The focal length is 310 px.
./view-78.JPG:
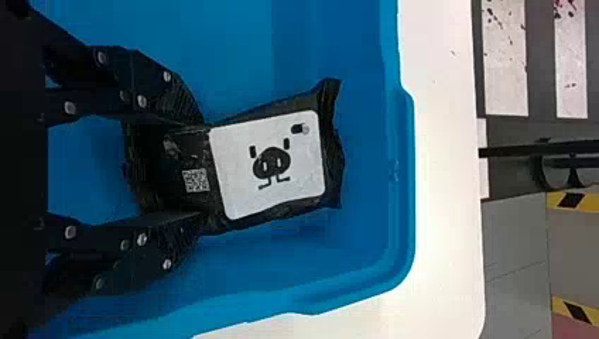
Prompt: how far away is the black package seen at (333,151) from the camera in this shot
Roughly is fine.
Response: About 212 mm.

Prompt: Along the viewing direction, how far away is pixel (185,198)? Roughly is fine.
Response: About 178 mm.

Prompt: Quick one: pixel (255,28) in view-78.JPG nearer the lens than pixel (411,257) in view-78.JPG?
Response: No.

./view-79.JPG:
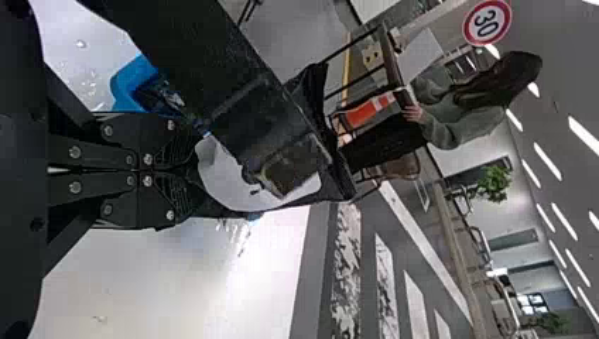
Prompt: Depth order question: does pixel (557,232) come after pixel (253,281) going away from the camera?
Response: Yes.

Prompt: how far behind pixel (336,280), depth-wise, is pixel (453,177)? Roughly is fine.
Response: About 4884 mm.

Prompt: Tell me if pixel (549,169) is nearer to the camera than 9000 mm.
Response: Yes.

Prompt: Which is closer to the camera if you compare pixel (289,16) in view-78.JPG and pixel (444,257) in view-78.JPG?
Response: Pixel (289,16) in view-78.JPG.

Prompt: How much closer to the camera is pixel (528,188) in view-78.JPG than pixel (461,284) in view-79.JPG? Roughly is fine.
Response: 4184 mm.

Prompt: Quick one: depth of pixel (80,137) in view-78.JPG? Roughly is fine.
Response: About 174 mm.

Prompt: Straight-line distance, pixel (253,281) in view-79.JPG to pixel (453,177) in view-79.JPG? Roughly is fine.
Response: About 7558 mm.

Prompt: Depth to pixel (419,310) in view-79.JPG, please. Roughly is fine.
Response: About 3518 mm.

